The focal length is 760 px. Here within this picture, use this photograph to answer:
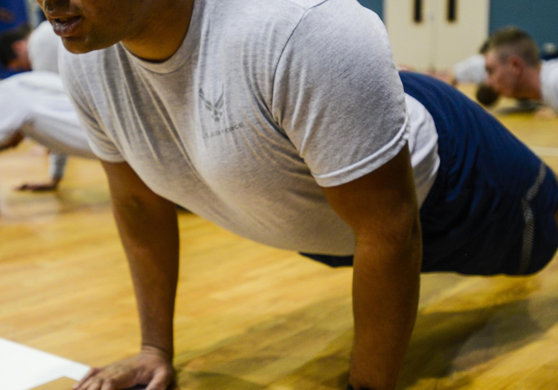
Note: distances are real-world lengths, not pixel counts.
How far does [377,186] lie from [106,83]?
0.51 meters

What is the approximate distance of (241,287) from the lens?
2.17 m

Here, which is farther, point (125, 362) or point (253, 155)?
point (125, 362)

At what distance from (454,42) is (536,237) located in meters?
8.41

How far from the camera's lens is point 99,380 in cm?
142

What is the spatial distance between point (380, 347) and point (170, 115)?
1.64ft

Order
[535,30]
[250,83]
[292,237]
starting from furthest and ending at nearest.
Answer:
[535,30]
[292,237]
[250,83]

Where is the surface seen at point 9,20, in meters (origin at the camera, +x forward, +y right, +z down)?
(8.64, -3.12, -2.02)

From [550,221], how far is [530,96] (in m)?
1.77

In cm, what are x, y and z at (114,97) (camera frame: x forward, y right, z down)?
(131, -28, -17)

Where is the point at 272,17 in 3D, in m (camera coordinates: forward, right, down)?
(1.09, -0.01, -0.26)

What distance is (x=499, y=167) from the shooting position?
62.3 inches

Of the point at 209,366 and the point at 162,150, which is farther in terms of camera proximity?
the point at 209,366

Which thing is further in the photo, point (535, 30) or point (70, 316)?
point (535, 30)

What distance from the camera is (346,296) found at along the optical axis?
6.84 feet

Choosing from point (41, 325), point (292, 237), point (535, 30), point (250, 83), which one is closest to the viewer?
point (250, 83)

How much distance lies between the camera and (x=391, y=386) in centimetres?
123

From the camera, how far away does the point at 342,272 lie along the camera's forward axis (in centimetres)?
232

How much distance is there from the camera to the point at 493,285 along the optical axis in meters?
2.18

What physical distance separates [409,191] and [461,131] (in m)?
0.44

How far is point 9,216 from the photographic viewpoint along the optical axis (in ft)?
10.3

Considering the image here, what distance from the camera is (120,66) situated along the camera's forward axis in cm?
128

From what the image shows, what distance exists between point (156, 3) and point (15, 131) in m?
2.27
